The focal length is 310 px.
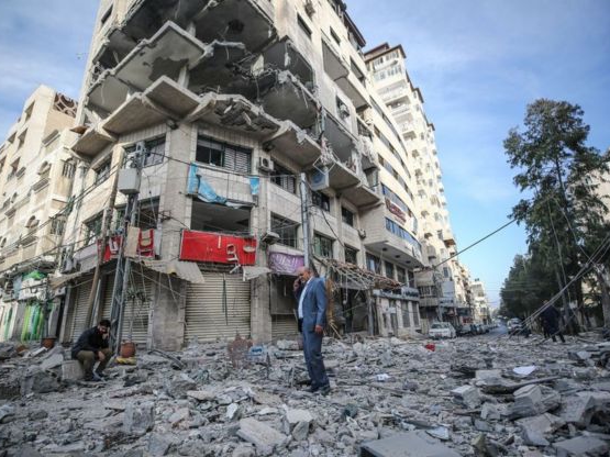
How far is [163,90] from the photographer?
12604 millimetres

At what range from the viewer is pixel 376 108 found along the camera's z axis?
3185 centimetres

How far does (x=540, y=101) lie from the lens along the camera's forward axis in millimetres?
22391

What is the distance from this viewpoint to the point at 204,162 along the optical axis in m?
14.3

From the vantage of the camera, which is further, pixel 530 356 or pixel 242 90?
pixel 242 90

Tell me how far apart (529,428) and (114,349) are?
9.34 meters

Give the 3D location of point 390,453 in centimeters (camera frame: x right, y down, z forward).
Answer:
(64, 168, 234)

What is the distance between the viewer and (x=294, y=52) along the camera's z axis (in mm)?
17486

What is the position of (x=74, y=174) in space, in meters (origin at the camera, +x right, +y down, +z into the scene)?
(-16.34, -3.85, 21.36)

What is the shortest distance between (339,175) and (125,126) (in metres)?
12.1

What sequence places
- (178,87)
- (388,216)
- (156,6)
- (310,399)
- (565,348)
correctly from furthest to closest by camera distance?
1. (388,216)
2. (156,6)
3. (178,87)
4. (565,348)
5. (310,399)

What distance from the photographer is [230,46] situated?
14.7m

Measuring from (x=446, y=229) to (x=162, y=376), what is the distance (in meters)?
63.0

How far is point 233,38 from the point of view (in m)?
16.4

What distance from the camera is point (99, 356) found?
6081mm

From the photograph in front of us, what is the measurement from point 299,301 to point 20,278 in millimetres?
23283

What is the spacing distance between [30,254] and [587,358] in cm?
2815

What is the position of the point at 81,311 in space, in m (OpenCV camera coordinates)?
(-10.34, 3.84, 13.99)

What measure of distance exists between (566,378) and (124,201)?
49.0 ft

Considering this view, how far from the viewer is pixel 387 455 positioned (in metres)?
2.31

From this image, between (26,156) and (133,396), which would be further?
(26,156)

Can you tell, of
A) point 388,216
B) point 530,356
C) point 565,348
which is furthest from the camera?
point 388,216

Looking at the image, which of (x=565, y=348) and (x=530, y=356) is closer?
(x=530, y=356)
